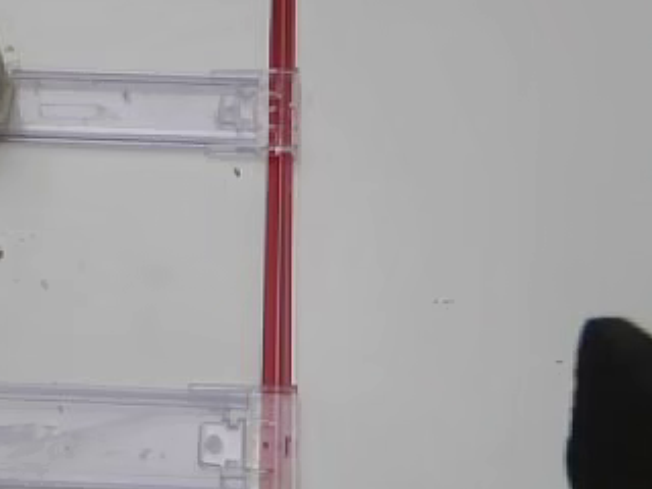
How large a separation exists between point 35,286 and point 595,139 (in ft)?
0.738

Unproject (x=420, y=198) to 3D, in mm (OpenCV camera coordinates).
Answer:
(36, -18, 387)

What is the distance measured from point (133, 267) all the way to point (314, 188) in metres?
0.076

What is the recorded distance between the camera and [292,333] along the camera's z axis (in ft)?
1.175

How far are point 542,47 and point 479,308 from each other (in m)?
0.126

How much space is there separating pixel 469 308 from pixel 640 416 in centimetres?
26.3

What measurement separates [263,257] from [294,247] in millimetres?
12

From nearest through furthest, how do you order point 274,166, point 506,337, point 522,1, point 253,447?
1. point 253,447
2. point 506,337
3. point 274,166
4. point 522,1

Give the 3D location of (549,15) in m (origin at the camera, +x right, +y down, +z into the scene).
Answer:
(0.097, -0.100, 0.434)

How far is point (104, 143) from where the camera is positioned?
0.386 metres

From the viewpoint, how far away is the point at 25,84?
15.60 inches

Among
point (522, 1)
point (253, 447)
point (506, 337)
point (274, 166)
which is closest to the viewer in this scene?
point (253, 447)

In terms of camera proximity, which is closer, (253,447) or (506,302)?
(253,447)

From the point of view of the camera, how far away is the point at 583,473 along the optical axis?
0.122 m

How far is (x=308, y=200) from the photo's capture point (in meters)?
0.383

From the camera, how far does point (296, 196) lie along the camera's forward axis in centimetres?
38.3

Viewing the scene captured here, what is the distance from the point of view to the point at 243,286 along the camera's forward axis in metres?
0.364

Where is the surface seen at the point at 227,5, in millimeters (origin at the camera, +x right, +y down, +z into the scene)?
(-43, -104, 424)

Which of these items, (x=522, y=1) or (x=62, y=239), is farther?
(x=522, y=1)

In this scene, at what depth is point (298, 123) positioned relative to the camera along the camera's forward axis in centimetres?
39.8

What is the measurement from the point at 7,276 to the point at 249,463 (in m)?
0.110

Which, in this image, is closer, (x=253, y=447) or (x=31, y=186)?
(x=253, y=447)

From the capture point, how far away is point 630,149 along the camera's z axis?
40.5cm
